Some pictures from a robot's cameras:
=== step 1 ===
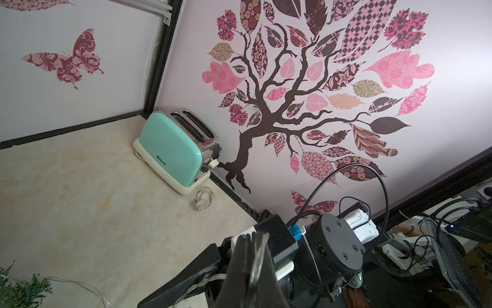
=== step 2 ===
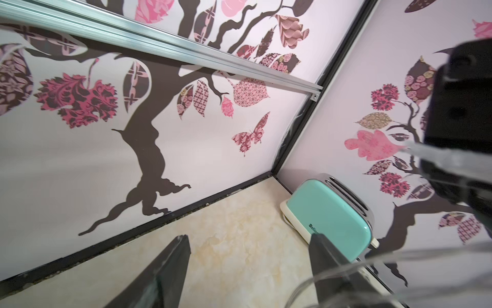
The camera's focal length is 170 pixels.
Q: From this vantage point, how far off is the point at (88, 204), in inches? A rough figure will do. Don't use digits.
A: thirteen inches
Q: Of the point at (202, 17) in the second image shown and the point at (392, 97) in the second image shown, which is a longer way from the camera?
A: the point at (392, 97) in the second image shown
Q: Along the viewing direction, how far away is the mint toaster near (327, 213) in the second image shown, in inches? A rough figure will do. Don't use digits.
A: twenty-two inches
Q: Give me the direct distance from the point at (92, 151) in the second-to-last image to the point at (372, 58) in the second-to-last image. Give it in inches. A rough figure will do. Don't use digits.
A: thirty-five inches
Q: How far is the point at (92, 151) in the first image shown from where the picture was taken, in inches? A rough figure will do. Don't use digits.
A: twenty-two inches
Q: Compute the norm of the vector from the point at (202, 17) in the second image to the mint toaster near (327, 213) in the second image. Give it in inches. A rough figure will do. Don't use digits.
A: twenty-three inches
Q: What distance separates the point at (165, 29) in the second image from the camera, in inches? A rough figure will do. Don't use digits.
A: ten inches
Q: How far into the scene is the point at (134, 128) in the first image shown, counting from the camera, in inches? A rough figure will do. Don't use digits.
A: twenty-nine inches
